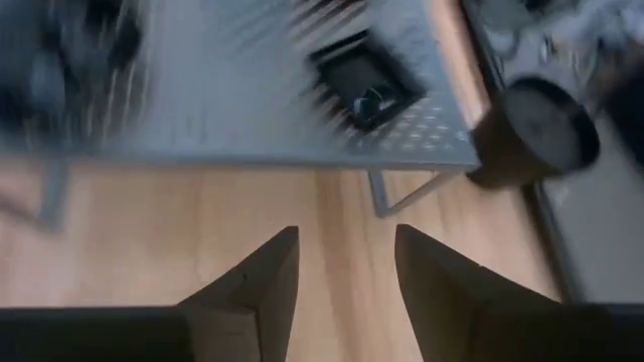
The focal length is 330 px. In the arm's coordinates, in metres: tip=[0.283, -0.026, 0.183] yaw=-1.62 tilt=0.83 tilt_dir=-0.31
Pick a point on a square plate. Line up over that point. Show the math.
Square plate: at (364, 81)
Going straight down, the gripper lands at: (269, 298)
Offset right in the image ≈ 0.032 m
Offset up in the image ≈ 0.119 m
Image right, in the arm's axes = (cos(yaw), sin(yaw)) = (cos(-1.62), sin(-1.62)) = (-0.049, -0.999)
Image up, in the arm's axes = (-sin(yaw), cos(yaw)) = (0.999, -0.049)
Move = offset right × image right + offset up × image up = 0.032 × (-0.049, -0.999) + 0.119 × (0.999, -0.049) = (0.117, -0.038) m
New position = tip + move = (0.283, -0.026) + (0.117, -0.038) = (0.400, -0.064) m
Length of the move = √(0.117² + (-0.038)²) = 0.123 m
Lined up before moving (within 0.02 m)? 0.123 ≥ 0.02, so no
